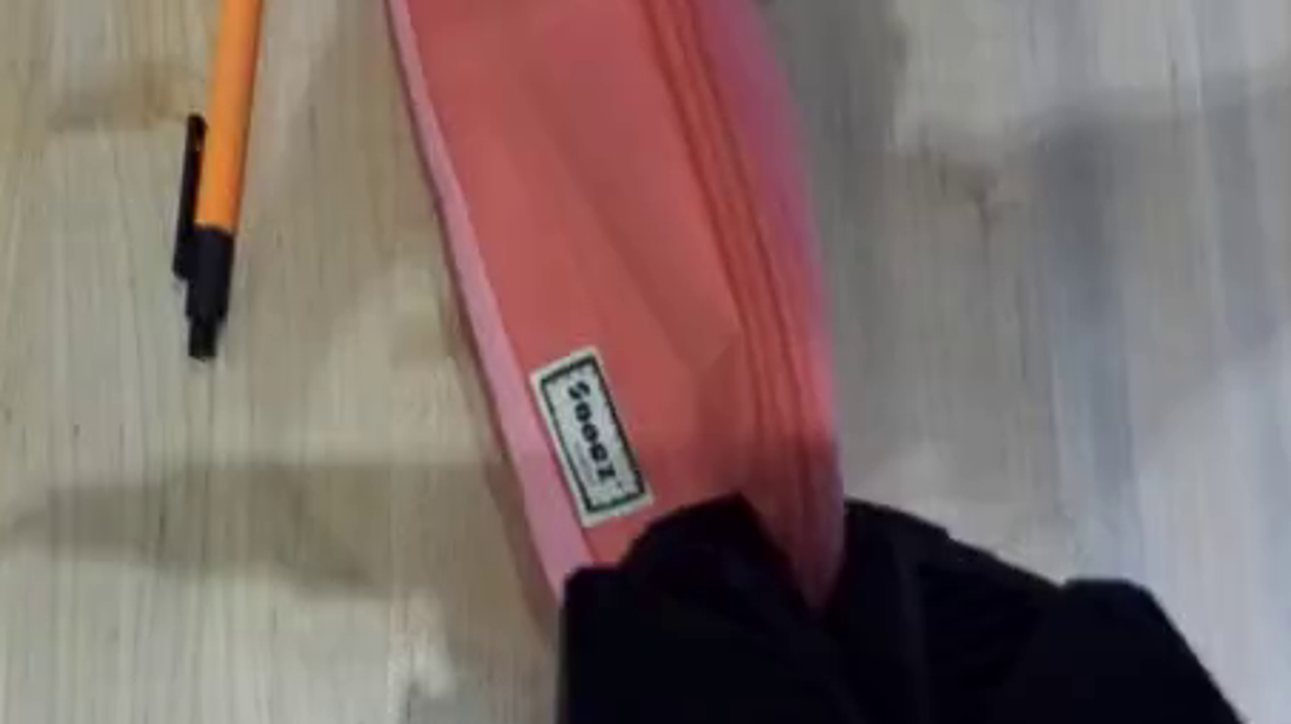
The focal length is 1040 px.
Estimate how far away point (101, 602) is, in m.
0.255
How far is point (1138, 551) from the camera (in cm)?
28.4
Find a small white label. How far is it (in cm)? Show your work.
Pixel: (608, 483)
Edge pixels: (561, 361), (619, 515)
Size in the image = sqrt((619 - 561)^2 + (515 - 361)^2) = 165 px
Actual size: about 3.6 cm
Distance from the camera = focal length * actual size / size in the image = 1040 * 3.6 / 165 = 22.7 cm
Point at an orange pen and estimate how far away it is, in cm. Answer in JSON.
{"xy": [220, 132], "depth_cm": 26.7}
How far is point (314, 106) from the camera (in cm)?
27.9
